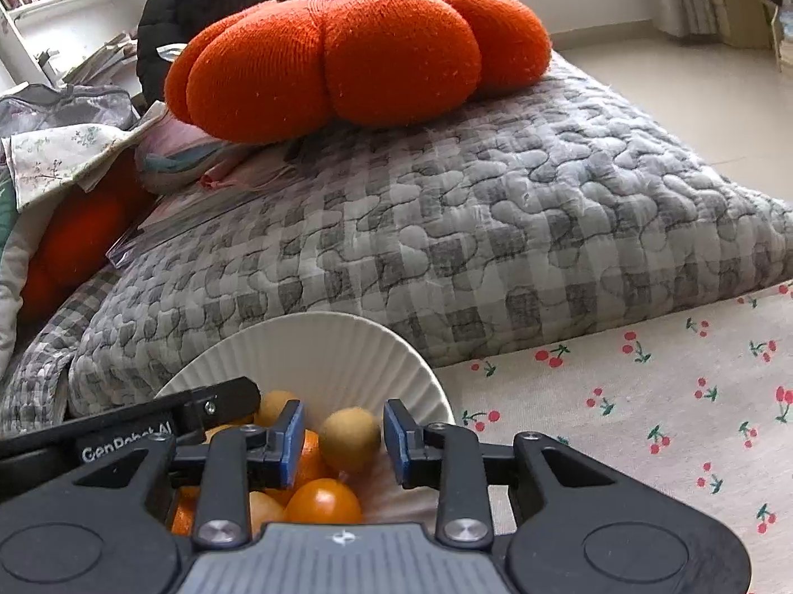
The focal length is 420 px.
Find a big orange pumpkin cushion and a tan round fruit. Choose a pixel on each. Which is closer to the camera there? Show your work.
Big orange pumpkin cushion: at (357, 50), depth ≈ 23.3 cm
Tan round fruit: at (348, 439), depth ≈ 16.1 cm
Depths: 16.1 < 23.3
Answer: tan round fruit
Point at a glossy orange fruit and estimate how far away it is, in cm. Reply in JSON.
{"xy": [324, 500], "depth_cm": 14.4}
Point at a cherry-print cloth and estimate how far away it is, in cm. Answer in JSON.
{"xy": [625, 409], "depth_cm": 14.7}
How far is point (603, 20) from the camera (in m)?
1.345
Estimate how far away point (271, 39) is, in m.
0.241
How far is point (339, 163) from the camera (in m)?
0.302
